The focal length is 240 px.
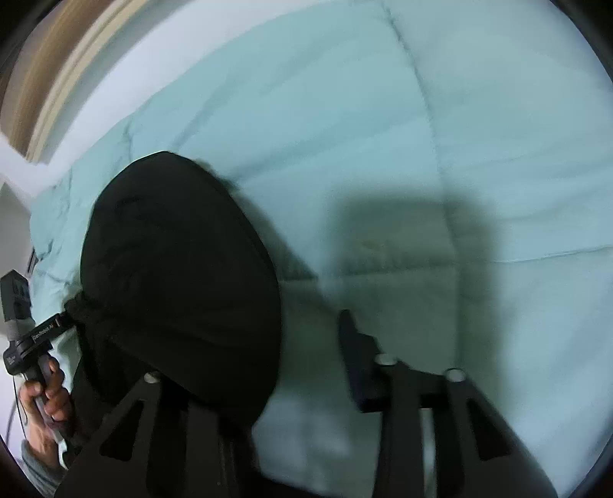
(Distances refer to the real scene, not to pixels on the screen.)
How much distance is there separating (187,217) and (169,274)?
1.35 inches

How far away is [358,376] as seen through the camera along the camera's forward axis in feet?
0.24

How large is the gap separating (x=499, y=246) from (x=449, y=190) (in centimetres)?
3.3

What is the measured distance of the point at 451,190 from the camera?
8.8 centimetres

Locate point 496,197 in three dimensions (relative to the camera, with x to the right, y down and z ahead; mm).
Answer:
(83, -27, 76)

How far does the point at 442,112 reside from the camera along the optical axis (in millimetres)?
96

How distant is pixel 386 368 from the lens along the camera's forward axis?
0.07m

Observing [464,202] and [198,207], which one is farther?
[198,207]

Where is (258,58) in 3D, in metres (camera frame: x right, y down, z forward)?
(-0.042, -0.179, 0.151)

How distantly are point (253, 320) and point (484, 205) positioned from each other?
114 millimetres

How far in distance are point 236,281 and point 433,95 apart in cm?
15.0

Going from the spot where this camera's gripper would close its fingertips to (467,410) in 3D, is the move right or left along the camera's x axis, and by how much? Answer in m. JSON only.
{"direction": "right", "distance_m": 0.049}

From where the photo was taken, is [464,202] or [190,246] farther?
[190,246]

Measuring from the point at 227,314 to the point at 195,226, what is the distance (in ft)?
0.17

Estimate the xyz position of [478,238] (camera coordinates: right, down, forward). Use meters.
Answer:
(0.073, -0.009, 0.080)

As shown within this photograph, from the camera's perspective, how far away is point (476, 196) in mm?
81

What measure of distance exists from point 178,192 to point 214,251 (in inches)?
1.97

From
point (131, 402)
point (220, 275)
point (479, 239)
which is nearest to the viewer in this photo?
point (131, 402)

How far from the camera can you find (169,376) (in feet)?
0.21

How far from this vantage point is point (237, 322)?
0.322 feet

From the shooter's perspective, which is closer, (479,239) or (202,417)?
(202,417)

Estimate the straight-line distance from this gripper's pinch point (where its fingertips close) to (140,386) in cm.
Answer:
9.2

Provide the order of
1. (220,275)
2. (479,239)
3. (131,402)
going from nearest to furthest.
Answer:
(131,402) < (479,239) < (220,275)

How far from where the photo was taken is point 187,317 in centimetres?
9.1

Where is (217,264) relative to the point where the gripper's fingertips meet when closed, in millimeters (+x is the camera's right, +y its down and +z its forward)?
(-43, -34, -20)

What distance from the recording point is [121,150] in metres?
0.24
